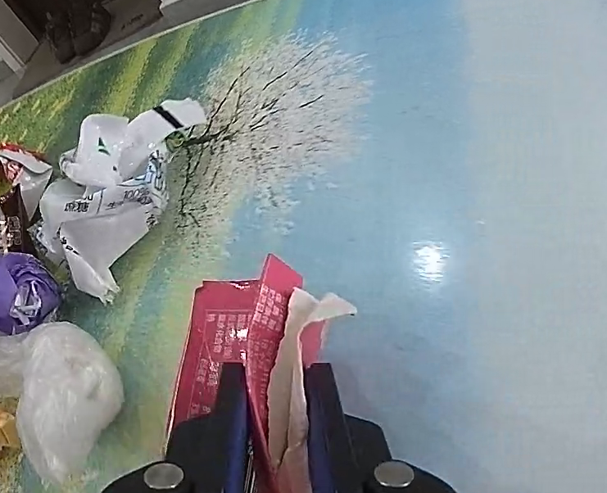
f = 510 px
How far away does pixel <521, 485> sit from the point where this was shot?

11.0cm.

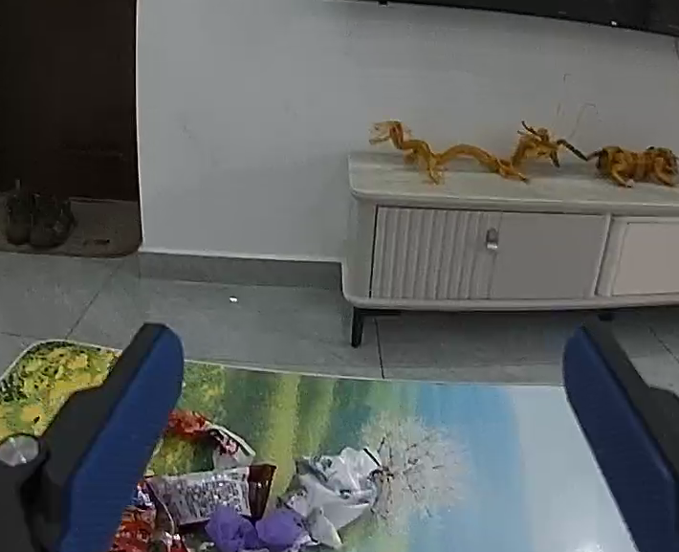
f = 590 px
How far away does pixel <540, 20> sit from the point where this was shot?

138.0cm.

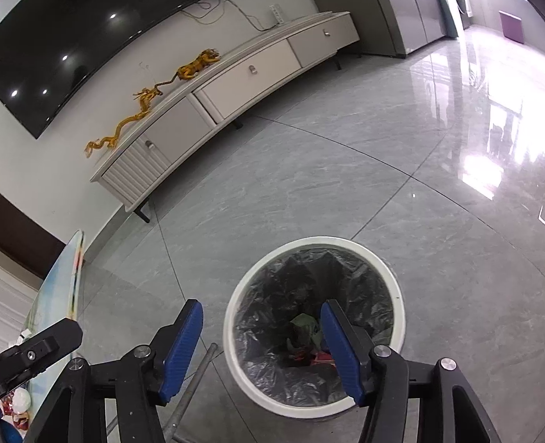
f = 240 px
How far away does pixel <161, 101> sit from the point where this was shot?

102.5cm.

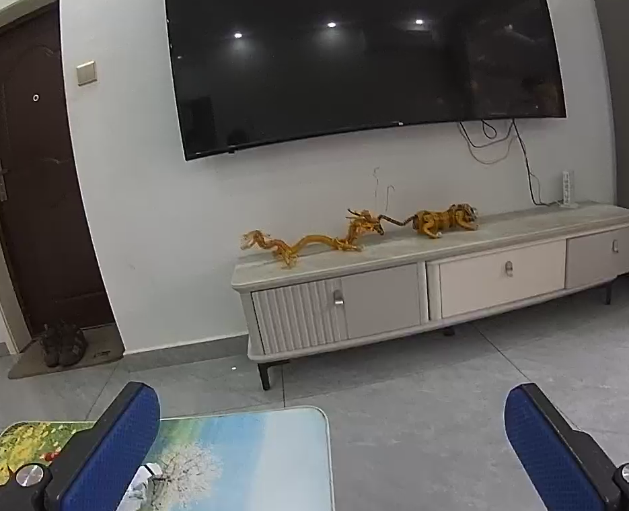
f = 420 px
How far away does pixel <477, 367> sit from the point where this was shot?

131.1cm.

